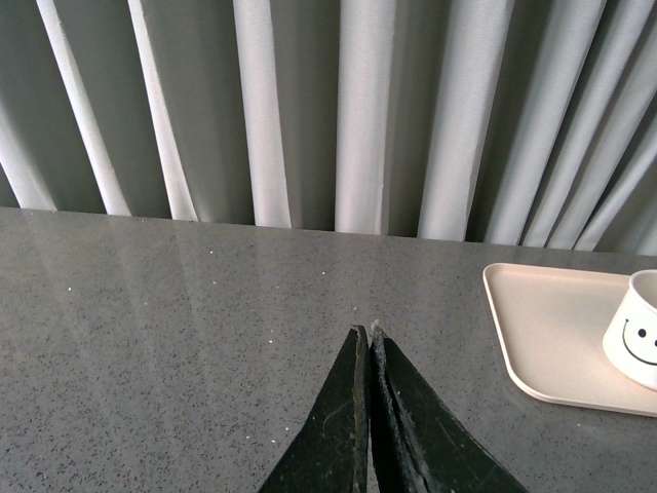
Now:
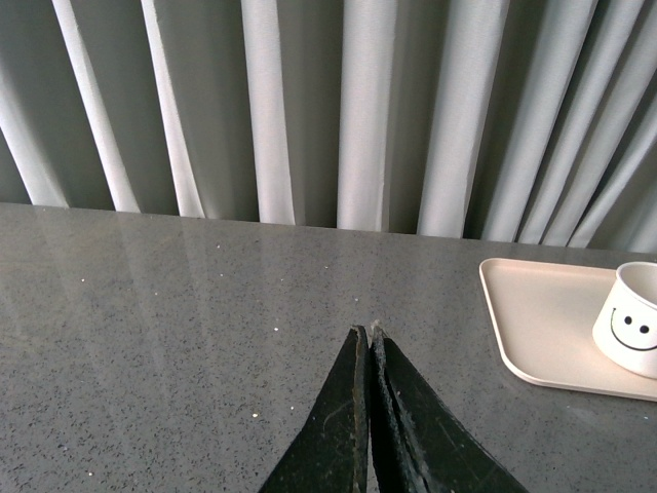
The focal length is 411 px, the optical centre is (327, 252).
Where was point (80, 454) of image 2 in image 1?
[60, 483]
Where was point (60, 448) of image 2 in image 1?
[38, 476]
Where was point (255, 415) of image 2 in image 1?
[247, 437]
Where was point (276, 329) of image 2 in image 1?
[271, 341]
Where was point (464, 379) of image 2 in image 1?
[468, 395]
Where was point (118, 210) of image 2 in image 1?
[109, 213]
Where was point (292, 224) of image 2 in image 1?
[288, 227]
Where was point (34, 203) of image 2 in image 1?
[22, 207]
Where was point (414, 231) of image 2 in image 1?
[414, 234]
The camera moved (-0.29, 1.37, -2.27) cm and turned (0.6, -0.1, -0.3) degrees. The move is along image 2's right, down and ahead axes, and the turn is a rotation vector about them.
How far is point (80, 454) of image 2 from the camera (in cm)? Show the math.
Same point in image 1: (60, 483)
Lens distortion: small
Corrected for the turn = (60, 483) rotated by (-0.6, 0.1, 0.3) degrees = (58, 487)
Shift in y = 487 - 454 = 33 px
Pixels from centre = 487 - 252 = 235 px
Depth = (focal length · move down - pixels from centre · move ahead) / shift = (411 · 1.37 - 235 · (-2.27)) / 33 = (563.07 - (-533.45)) / 33 = 1096.52 / 33 = 33.2 cm
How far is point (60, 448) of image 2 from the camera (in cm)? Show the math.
Same point in image 1: (38, 476)
Lens distortion: small
Corrected for the turn = (38, 476) rotated by (-0.6, 0.1, 0.3) degrees = (36, 480)
Shift in y = 480 - 448 = 32 px
Pixels from centre = 480 - 252 = 228 px
Depth = (focal length · move down - pixels from centre · move ahead) / shift = (411 · 1.37 - 228 · (-2.27)) / 32 = (563.07 - (-517.56)) / 32 = 1080.63 / 32 = 33.8 cm
